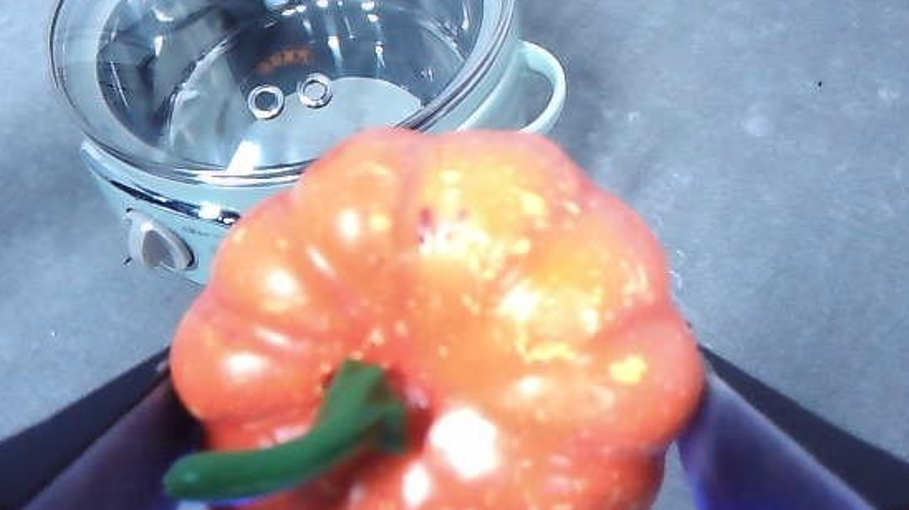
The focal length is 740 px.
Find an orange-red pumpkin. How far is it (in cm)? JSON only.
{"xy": [442, 365], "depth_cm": 9.8}
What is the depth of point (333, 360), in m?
0.100
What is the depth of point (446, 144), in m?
0.109
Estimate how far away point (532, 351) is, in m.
0.095
